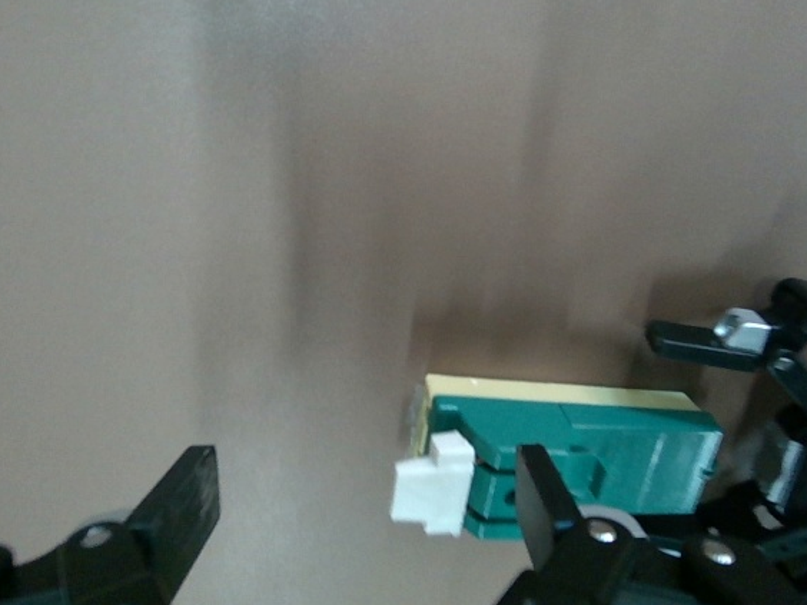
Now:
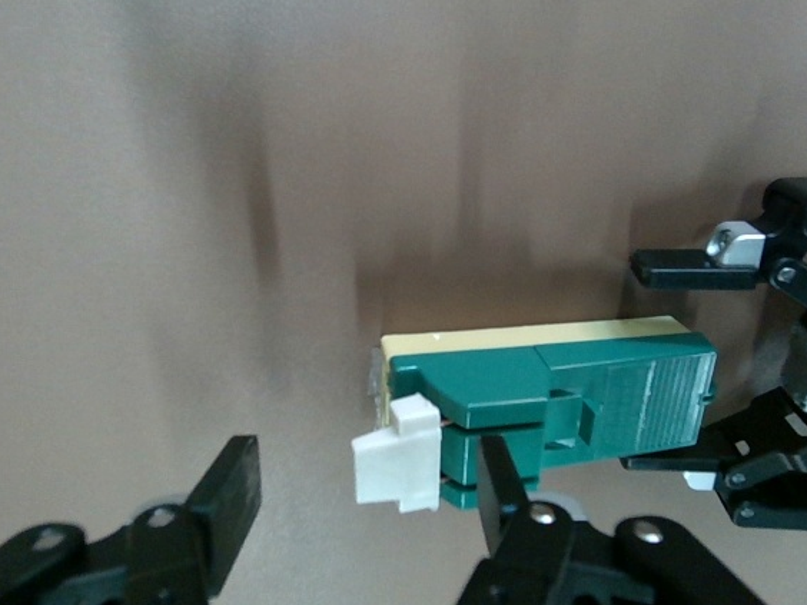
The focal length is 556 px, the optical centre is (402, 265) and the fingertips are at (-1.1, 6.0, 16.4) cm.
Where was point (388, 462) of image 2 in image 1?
[424, 488]
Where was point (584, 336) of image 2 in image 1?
[604, 401]
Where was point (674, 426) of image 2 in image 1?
[675, 494]
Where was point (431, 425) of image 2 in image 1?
[466, 461]
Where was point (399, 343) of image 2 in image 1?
[442, 384]
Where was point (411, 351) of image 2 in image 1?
[453, 392]
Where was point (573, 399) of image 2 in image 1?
[588, 456]
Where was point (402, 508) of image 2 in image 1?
[428, 530]
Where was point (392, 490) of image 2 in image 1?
[423, 513]
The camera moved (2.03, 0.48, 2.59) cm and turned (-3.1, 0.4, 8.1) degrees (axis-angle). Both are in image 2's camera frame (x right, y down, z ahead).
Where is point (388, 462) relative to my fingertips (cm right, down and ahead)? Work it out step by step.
Match in image 1: (424, 488)
Lens distortion: small
Corrected for the turn = (424, 488) rotated by (3.1, -0.4, -8.1) degrees = (448, 449)
Parallax in x = 448 - 388 = 60 px
Pixels from centre = 448 - 402 = 46 px
Depth = (focal length * move right - pixels from centre * move ahead) / parallax = (556 * 2.03 - 46 * 2.59) / 60 = (1128.68 - 119.14) / 60 = 1009.54 / 60 = 16.8 cm
Right of the camera = (x - centre x) * depth / focal length = (388 - 402) * 16.8 / 556 = -0.4 cm
Down from the camera = (y - centre y) * depth / focal length = (462 - 265) * 16.8 / 556 = 6.0 cm
From the fingertips = (right, down, depth) - fingertips = (-0.4, 6.0, 16.8) - (-1.1, 6.0, 16.4) = (0.7, 0.0, 0.4) cm
Would the fingertips close on that exact spot? yes
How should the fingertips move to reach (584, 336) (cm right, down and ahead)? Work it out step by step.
Match in image 1: (604, 401)
Lens distortion: small
Corrected for the turn = (604, 401) rotated by (3.1, -0.4, -8.1) degrees = (612, 340)
Parallax in x = 612 - 584 = 28 px
Pixels from centre = 612 - 402 = 210 px
Depth = (focal length * move right - pixels from centre * move ahead) / parallax = (556 * 2.03 - 210 * 2.59) / 28 = (1128.68 - 543.9) / 28 = 584.78 / 28 = 20.9 cm
Right of the camera = (x - centre x) * depth / focal length = (584 - 402) * 20.9 / 556 = 6.8 cm
Down from the camera = (y - centre y) * depth / focal length = (336 - 265) * 20.9 / 556 = 2.7 cm
From the fingertips = (right, down, depth) - fingertips = (6.8, 2.7, 20.9) - (-1.1, 6.0, 16.4) = (7.9, -3.3, 4.5) cm
Would the fingertips close on that exact spot? no
